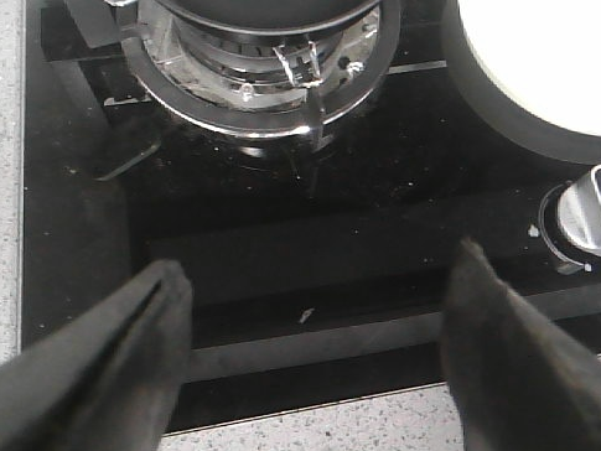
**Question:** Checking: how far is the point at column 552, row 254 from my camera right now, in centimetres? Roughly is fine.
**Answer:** ~35 cm

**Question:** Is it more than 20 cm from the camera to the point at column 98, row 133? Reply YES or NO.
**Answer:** YES

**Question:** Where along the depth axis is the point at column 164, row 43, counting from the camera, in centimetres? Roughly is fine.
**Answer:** ~37 cm

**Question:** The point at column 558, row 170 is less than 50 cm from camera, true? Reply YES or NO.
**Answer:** YES

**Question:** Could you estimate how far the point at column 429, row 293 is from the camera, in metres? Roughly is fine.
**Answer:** ~0.34 m

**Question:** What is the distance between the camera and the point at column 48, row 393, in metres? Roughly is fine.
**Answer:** ~0.07 m

